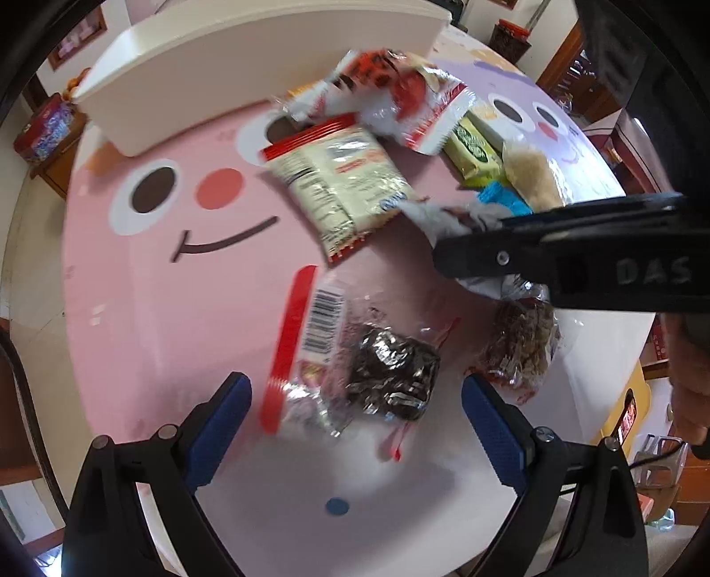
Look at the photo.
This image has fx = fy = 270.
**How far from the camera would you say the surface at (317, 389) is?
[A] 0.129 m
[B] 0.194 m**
A

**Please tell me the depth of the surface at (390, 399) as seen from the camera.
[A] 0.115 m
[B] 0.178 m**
A

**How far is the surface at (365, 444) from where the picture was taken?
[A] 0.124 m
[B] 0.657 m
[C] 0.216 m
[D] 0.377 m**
A

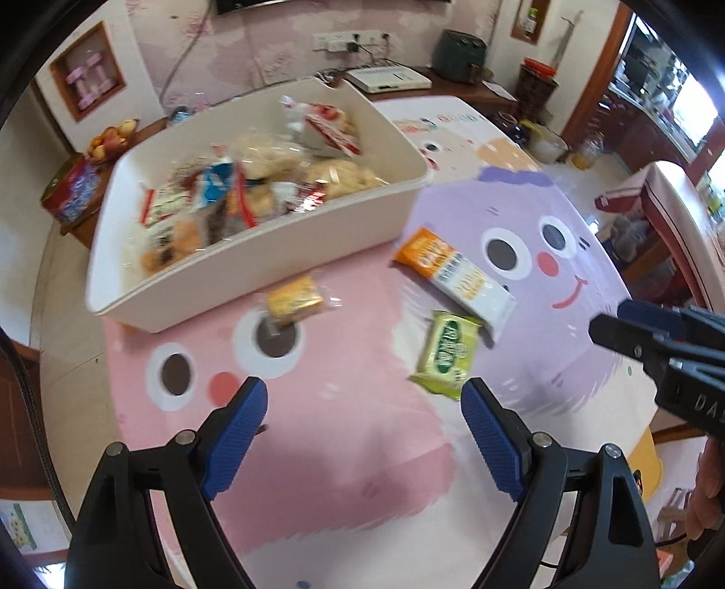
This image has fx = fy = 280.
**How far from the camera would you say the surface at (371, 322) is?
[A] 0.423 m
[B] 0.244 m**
B

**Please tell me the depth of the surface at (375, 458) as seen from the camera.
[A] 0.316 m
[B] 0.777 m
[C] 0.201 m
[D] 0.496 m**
C

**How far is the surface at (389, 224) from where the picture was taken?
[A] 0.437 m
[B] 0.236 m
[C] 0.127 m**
B

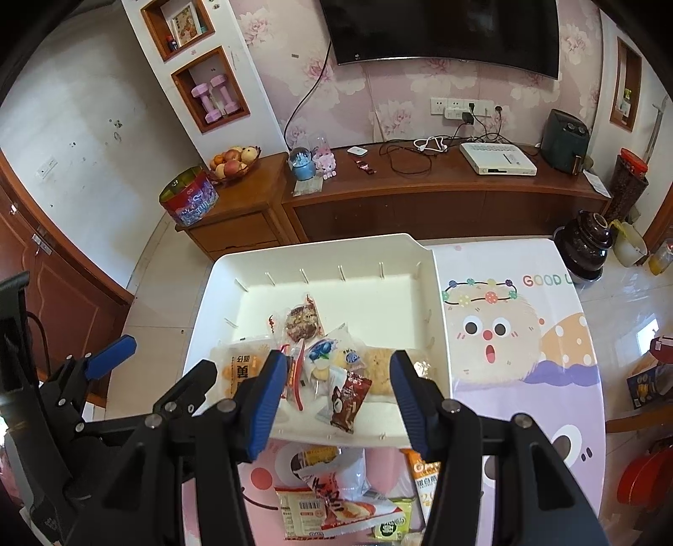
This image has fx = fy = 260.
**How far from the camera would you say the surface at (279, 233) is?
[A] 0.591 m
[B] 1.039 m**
B

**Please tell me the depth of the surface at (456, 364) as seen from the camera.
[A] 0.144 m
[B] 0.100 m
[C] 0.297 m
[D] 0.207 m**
C

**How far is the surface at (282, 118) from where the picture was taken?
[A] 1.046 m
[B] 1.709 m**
A

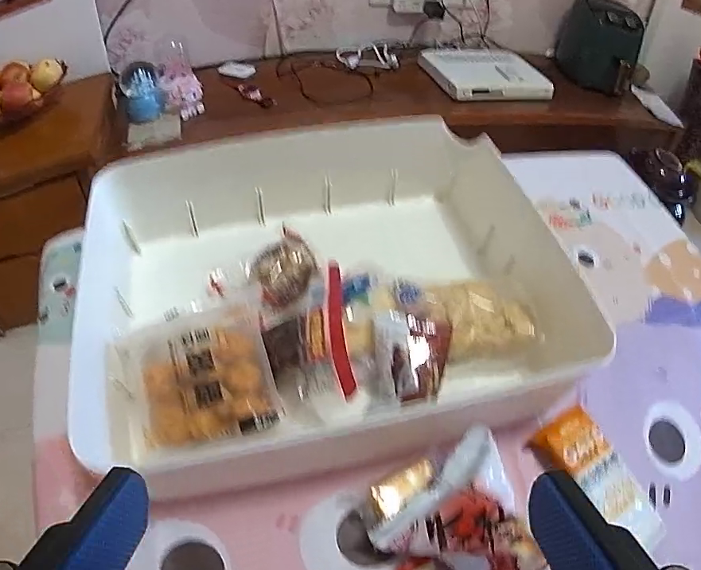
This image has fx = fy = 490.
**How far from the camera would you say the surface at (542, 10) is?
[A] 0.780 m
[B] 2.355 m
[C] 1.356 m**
C

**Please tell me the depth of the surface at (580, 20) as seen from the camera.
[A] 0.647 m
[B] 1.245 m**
B

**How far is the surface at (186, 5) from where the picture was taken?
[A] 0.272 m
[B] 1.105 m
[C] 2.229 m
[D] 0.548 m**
B

